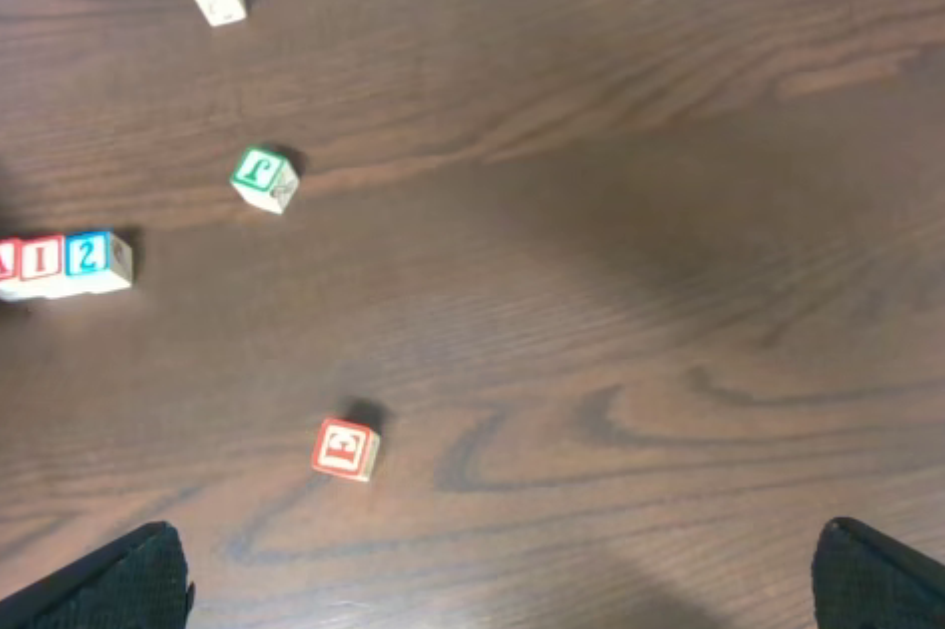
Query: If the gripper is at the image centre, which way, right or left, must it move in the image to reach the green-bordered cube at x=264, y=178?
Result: Left.
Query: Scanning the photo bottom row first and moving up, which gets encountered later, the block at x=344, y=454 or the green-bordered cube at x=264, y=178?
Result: The green-bordered cube.
